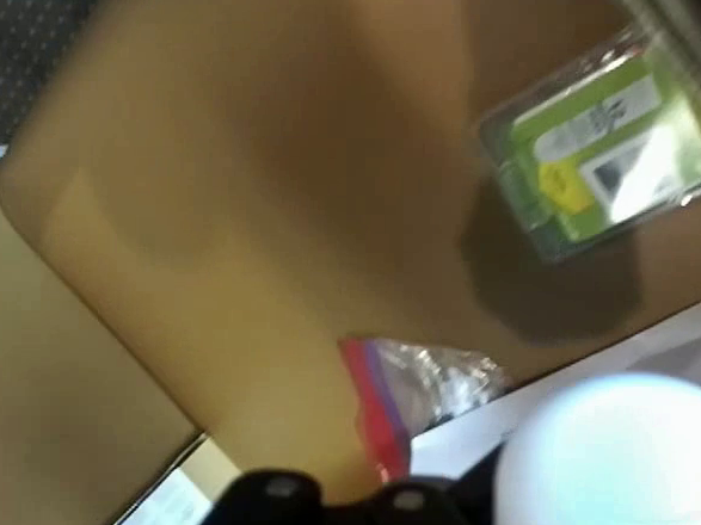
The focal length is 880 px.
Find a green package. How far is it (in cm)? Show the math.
Location: (607, 144)
Edge pixels: (560, 69), (647, 214)
Size in pixels = sqrt((647 - 560)**2 + (214 - 69)**2) = 169 px
True size ~ 9.4 cm
Distance from the camera = focal length * true size / size in pixels = 880 * 9.4 / 169 = 48.9 cm
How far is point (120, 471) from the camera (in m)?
0.75
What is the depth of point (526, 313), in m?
0.57
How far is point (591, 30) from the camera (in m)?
0.46
